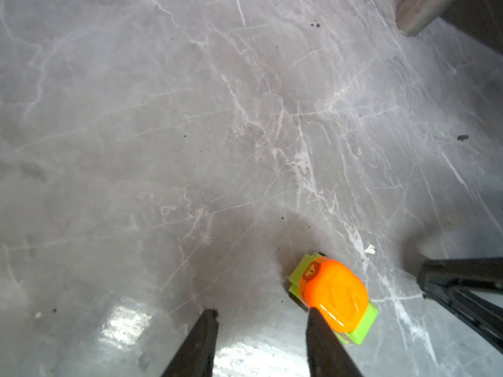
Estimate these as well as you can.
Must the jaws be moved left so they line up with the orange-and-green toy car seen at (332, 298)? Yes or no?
No.

